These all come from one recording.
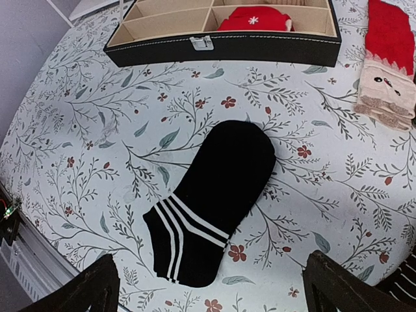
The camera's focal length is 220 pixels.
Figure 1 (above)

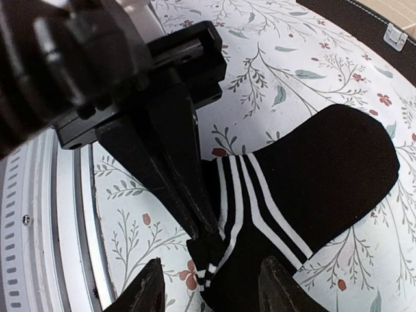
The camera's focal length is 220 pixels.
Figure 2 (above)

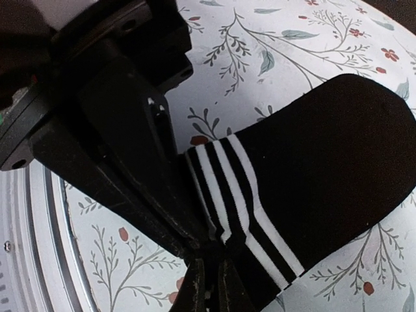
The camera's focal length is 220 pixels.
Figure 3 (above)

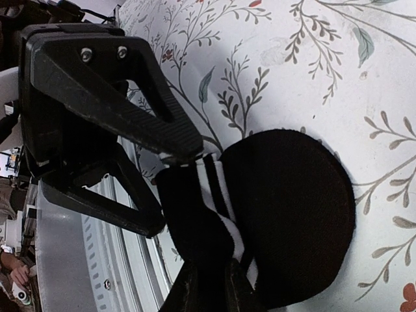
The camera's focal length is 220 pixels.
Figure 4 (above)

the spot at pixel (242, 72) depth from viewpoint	13.1 cm
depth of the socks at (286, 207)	9.0 cm
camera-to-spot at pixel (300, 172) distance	9.0 cm
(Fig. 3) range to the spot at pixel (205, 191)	10.5 cm
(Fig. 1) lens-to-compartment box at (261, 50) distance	24.6 cm
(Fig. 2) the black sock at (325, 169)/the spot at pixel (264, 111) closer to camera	the black sock at (325, 169)
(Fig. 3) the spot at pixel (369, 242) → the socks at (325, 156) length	5.3 cm
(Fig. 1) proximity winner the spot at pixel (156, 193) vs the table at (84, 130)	the spot at pixel (156, 193)
